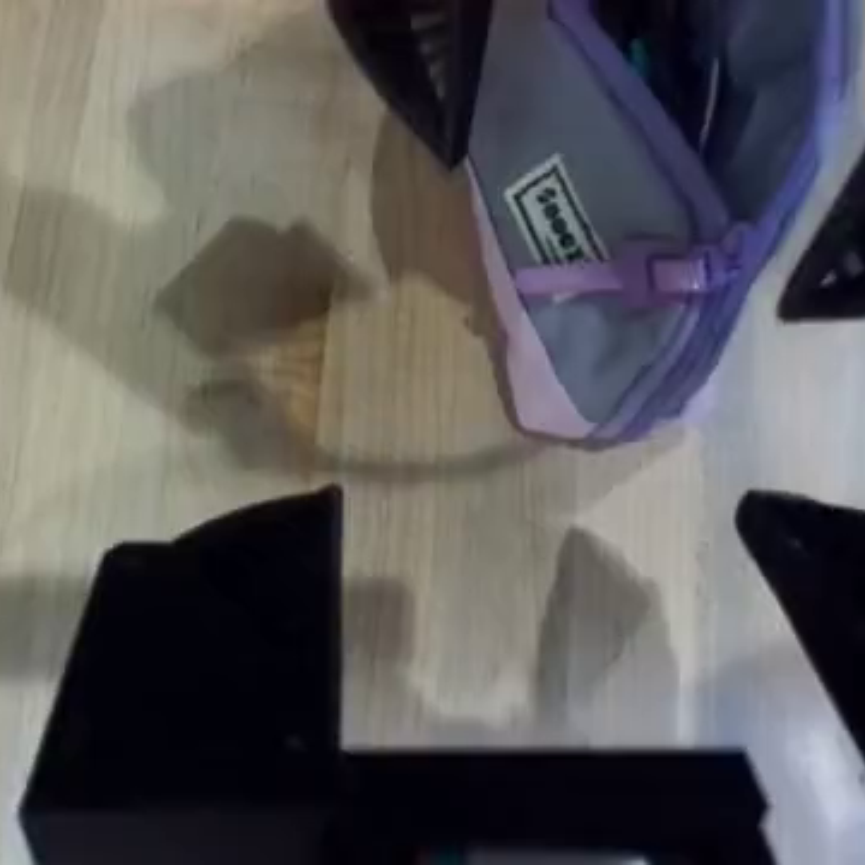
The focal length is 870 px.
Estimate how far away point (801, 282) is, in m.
0.205
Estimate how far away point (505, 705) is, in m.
0.281
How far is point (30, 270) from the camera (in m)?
0.285
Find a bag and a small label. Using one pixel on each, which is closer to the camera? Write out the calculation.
Bag: pixel (637, 200), depth ≈ 23.9 cm
Small label: pixel (541, 195), depth ≈ 26.3 cm
Depths: 23.9 < 26.3
Answer: bag
